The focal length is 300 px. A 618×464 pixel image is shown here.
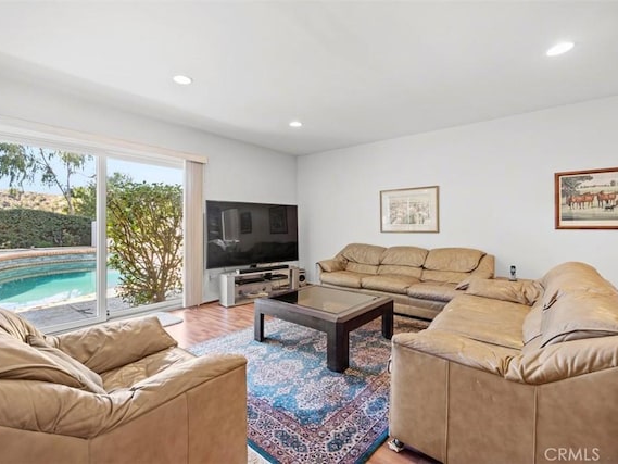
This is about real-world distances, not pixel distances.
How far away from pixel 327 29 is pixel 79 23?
1.66m

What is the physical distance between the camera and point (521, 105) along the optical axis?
3.46m

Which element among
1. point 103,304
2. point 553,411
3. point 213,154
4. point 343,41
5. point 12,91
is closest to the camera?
point 553,411

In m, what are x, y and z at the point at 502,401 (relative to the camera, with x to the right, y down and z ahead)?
(0.79, 0.70, 1.25)

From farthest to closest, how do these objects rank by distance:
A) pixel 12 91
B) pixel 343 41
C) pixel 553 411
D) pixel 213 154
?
pixel 213 154, pixel 12 91, pixel 343 41, pixel 553 411

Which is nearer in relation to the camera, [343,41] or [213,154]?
[343,41]

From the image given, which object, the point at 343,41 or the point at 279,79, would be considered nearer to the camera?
the point at 343,41

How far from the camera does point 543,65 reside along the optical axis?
260cm

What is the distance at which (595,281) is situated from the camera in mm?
1850

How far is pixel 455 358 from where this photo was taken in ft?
4.45

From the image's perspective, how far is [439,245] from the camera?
14.3 feet

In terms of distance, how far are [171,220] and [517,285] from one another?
13.6 feet

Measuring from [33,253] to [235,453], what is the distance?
3183 mm

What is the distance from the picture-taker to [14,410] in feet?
2.26

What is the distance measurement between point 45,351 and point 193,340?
1974mm

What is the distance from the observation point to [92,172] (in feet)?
11.0

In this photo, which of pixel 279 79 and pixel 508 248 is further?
pixel 508 248

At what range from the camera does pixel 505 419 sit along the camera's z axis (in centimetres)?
125

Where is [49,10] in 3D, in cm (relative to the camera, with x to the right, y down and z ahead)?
(-163, -139, 178)

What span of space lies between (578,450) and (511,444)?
0.21 metres

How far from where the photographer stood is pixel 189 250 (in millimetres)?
4061

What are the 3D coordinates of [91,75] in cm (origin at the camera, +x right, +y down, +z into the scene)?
(-194, -140, 255)

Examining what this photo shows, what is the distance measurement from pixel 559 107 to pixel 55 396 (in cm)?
485
